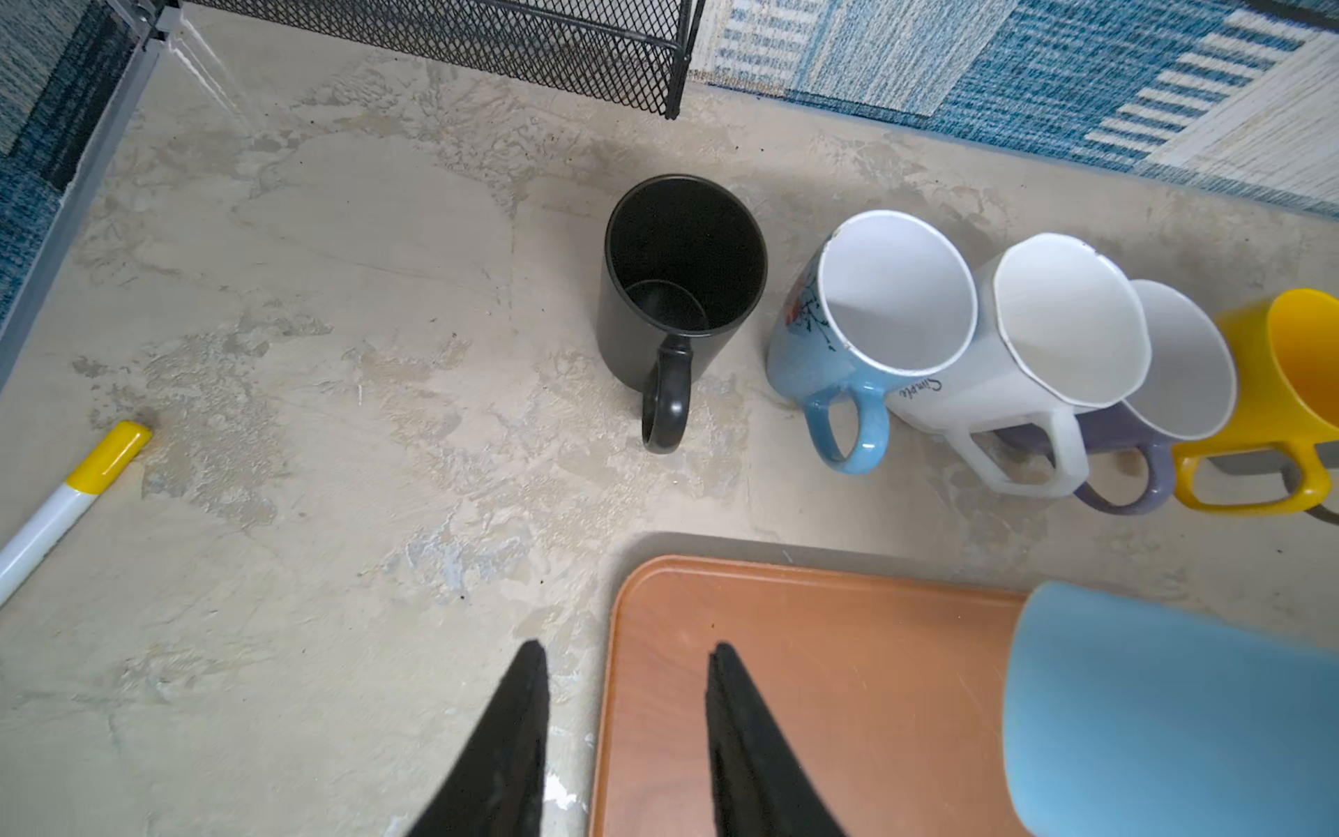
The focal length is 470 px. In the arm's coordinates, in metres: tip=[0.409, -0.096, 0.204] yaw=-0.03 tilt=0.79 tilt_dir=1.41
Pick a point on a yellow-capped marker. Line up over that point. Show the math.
Yellow-capped marker: at (95, 475)
Spot straight below the gripper: (595, 606)
Error right in the picture ~ -0.262 m
Error up in the picture ~ 0.063 m
Picture right, in the arm's axes = (cos(yaw), sin(yaw)) = (cos(-0.03), sin(-0.03)) = (1.000, -0.030)
Picture up, in the arm's axes = (-sin(yaw), cos(yaw)) = (0.030, 1.000)
Move = error right * picture right + error up * picture up = -0.262 * (1.000, -0.030) + 0.063 * (0.030, 1.000) = (-0.260, 0.071) m
New position = tip + move = (0.409, -0.096) + (-0.260, 0.071) = (0.149, -0.025) m
Length of the move = sqrt((-0.260)**2 + 0.071**2) = 0.270 m
Lined up to begin with (within 0.02 m)? 0.270 >= 0.02, so no
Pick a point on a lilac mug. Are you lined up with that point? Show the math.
Lilac mug: at (1183, 402)
Spot straight below the gripper: (595, 606)
Error right in the picture ~ 0.337 m
Error up in the picture ~ 0.103 m
Picture right, in the arm's axes = (cos(yaw), sin(yaw)) = (cos(-0.03), sin(-0.03)) = (1.000, -0.030)
Picture up, in the arm's axes = (-sin(yaw), cos(yaw)) = (0.030, 1.000)
Move = error right * picture right + error up * picture up = 0.337 * (1.000, -0.030) + 0.103 * (0.030, 1.000) = (0.340, 0.093) m
New position = tip + move = (0.409, -0.096) + (0.340, 0.093) = (0.749, -0.003) m
Length of the move = sqrt(0.340**2 + 0.093**2) = 0.352 m
Lined up (within 0.02 m)? 0.352 >= 0.02, so no
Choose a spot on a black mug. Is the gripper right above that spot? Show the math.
Black mug: at (685, 254)
Spot straight below the gripper: (595, 606)
Error right in the picture ~ 0.048 m
Error up in the picture ~ 0.190 m
Picture right, in the arm's axes = (cos(yaw), sin(yaw)) = (cos(-0.03), sin(-0.03)) = (1.000, -0.030)
Picture up, in the arm's axes = (-sin(yaw), cos(yaw)) = (0.030, 1.000)
Move = error right * picture right + error up * picture up = 0.048 * (1.000, -0.030) + 0.190 * (0.030, 1.000) = (0.054, 0.189) m
New position = tip + move = (0.409, -0.096) + (0.054, 0.189) = (0.463, 0.093) m
Length of the move = sqrt(0.054**2 + 0.189**2) = 0.197 m
Lined up (within 0.02 m)? 0.197 >= 0.02, so no
